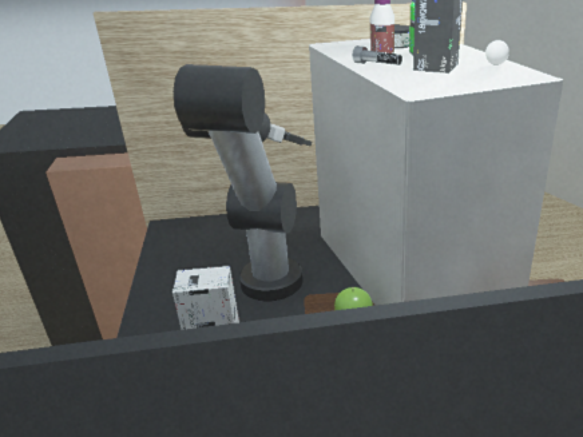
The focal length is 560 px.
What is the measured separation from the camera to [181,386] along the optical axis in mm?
485

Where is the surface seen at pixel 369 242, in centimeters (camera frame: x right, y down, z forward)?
(15.8, 4.8, 113.4)

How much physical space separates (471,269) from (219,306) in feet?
1.55

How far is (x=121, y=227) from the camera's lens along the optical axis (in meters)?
2.23

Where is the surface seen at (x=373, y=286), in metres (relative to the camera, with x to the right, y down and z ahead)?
(0.171, 0.142, 1.163)

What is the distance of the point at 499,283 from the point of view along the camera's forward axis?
3.596 ft

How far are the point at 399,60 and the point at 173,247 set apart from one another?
742mm

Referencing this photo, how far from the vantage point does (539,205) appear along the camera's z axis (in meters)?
1.04

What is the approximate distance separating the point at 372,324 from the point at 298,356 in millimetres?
69

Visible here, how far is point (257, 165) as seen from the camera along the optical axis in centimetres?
105.7

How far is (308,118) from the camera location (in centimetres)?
150.2

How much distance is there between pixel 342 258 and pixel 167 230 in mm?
494

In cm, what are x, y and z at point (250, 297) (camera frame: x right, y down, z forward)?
(-8.5, 17.0, 123.5)

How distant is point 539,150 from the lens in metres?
0.98

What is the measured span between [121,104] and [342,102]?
1.990 ft

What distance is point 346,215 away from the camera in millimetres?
1234

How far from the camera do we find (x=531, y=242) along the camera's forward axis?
42.29 inches
